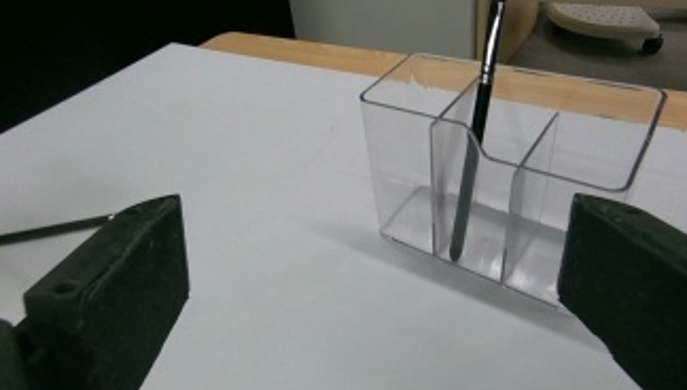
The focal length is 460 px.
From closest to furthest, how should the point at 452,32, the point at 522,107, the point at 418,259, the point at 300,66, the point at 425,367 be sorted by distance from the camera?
1. the point at 425,367
2. the point at 522,107
3. the point at 418,259
4. the point at 300,66
5. the point at 452,32

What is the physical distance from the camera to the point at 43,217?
0.370 m

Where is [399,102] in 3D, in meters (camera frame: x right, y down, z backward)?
(0.032, -0.052, -0.261)

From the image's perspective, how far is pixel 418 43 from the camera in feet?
5.232

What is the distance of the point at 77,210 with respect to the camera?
0.371 m

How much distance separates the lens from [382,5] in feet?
5.185

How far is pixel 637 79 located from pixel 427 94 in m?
1.530

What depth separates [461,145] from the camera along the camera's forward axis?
0.213 meters

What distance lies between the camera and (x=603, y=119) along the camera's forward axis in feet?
0.747

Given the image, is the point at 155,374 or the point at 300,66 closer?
the point at 155,374

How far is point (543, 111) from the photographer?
24.6 centimetres

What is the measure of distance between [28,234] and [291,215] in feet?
0.682

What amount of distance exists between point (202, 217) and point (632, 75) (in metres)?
1.612

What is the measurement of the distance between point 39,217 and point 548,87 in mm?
387

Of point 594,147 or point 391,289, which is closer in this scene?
point 594,147

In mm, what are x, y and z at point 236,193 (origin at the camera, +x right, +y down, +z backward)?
(-83, -1, -358)

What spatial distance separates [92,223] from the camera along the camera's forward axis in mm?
350
